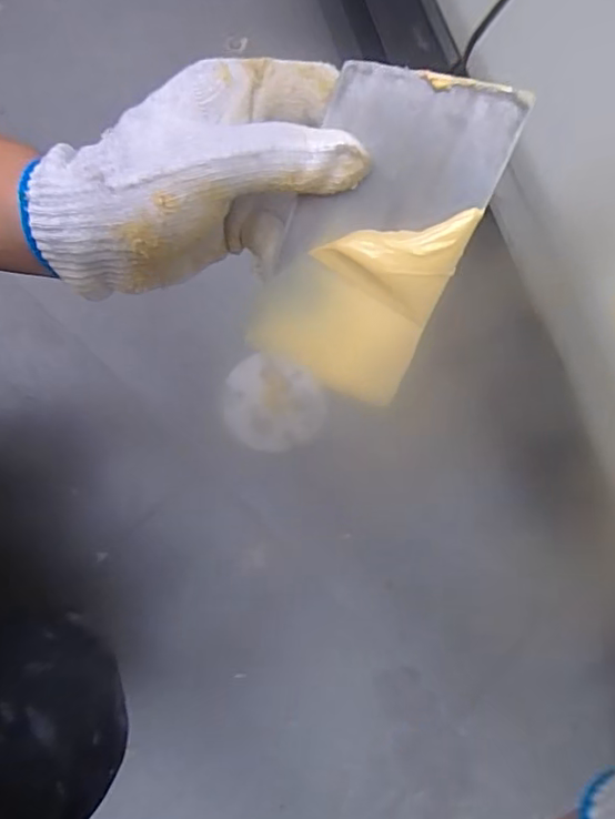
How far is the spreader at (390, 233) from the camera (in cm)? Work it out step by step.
Edge pixels: (439, 75), (329, 391)
Real size ≈ 14.2 cm
Apparent size = √((439 − 329)² + (391 − 75)²) = 335 px
Focal length ≈ 650 px
Depth = focal length × real size ÷ apparent size = 650 × 14.2 ÷ 335 = 27.6 cm
